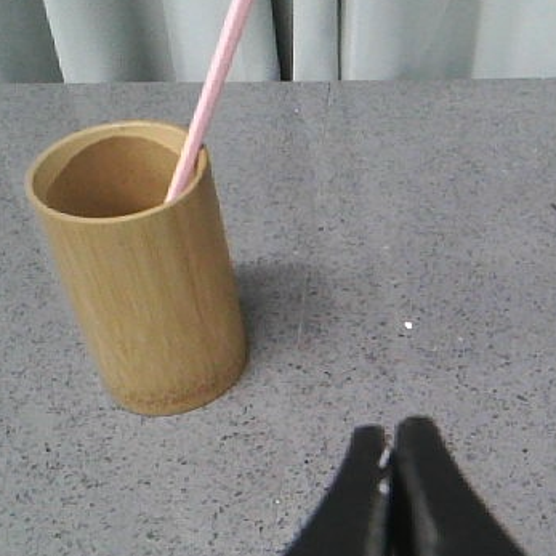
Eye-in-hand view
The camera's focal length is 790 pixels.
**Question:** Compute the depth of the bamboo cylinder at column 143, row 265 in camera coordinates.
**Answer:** 0.342 meters

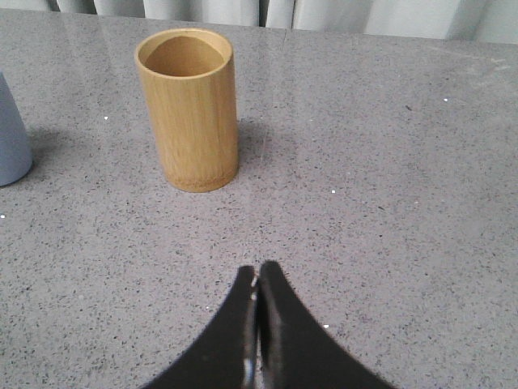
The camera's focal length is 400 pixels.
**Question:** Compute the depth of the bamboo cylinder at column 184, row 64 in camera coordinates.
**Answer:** 0.368 meters

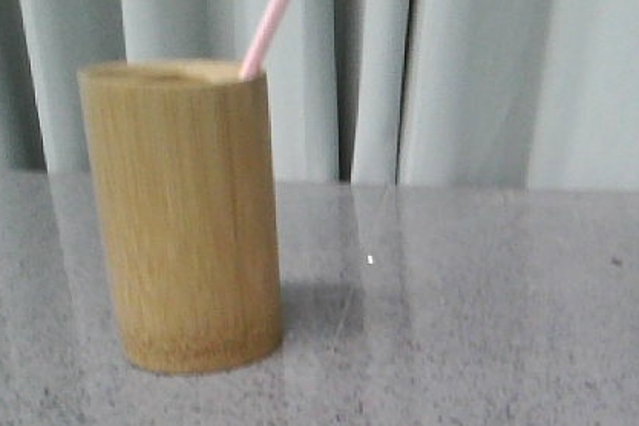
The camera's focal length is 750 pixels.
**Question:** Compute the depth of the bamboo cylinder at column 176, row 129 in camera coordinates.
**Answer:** 0.302 meters

